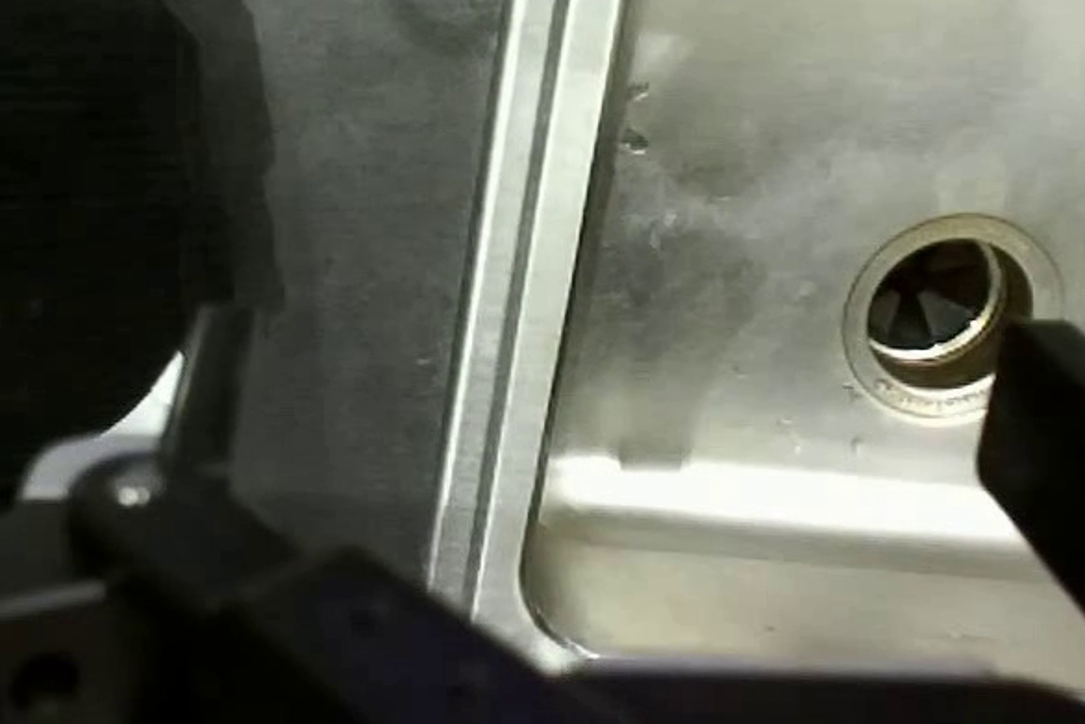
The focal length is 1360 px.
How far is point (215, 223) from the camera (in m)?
0.481
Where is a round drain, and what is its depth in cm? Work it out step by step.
Location: (963, 276)
Endpoints: (877, 397), (1007, 227)
Size in pixels = √((1007 - 877)² + (397 - 227)²) = 214 px
True size ≈ 11.4 cm
Distance = focal length · true size / size in pixels = 1360 · 11.4 / 214 = 72.4 cm
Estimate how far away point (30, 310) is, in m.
0.384
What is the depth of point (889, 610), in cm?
76.2
